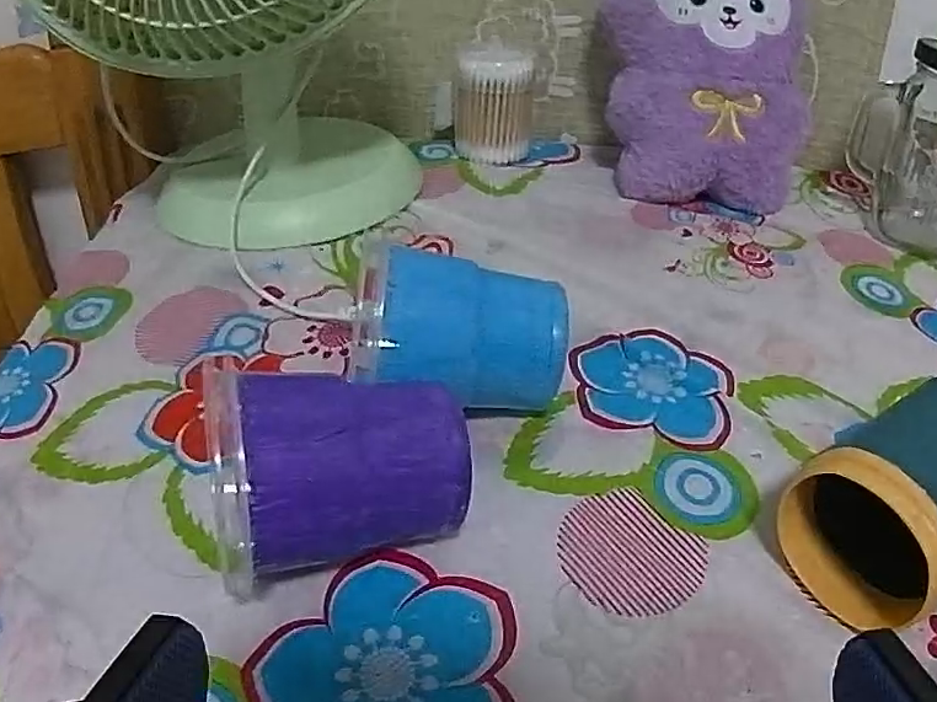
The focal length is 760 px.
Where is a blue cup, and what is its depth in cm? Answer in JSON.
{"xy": [470, 328], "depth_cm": 27.0}
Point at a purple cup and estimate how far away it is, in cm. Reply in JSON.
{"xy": [326, 467], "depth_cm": 21.3}
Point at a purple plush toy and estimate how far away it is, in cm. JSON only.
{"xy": [708, 112], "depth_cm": 43.0}
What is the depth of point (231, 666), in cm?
21.6
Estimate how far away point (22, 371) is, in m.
0.316
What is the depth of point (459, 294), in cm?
27.1
